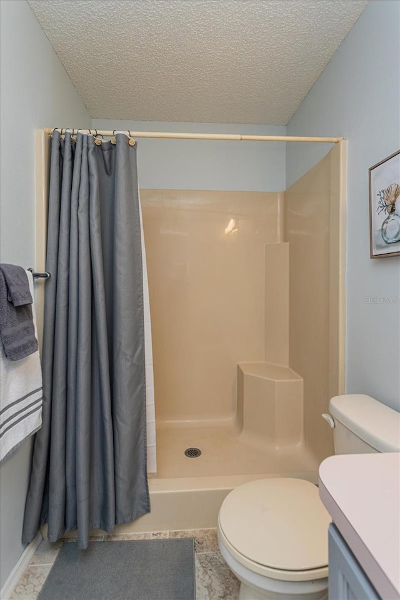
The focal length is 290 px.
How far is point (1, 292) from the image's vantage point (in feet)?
3.20

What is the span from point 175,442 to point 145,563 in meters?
0.76

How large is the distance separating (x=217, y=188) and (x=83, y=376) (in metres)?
1.67

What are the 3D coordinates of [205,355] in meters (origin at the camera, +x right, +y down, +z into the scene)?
(0.05, 0.44, 2.31)

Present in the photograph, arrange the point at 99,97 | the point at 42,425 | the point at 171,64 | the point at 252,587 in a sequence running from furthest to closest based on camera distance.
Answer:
1. the point at 99,97
2. the point at 171,64
3. the point at 42,425
4. the point at 252,587

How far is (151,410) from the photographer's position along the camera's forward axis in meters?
1.50

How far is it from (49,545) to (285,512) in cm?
115

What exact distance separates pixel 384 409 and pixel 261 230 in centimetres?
158

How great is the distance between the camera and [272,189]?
2.30 meters

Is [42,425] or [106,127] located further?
[106,127]

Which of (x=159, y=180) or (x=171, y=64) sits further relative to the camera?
(x=159, y=180)

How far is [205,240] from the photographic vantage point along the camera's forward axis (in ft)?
7.45

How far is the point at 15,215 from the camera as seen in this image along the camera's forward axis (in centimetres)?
118

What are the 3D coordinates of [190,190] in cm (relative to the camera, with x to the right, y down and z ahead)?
(-7, -84, 224)

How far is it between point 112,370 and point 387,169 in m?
1.43

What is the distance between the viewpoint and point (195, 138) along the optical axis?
4.55ft

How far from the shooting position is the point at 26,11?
1.24 meters

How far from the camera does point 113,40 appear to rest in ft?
4.70

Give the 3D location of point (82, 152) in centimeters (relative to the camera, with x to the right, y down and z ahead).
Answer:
(-54, -68, 134)

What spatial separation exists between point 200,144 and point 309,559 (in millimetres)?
2389

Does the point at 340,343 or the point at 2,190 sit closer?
the point at 2,190

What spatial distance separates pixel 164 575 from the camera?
125cm

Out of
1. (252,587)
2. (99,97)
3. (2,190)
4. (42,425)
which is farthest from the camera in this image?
(99,97)
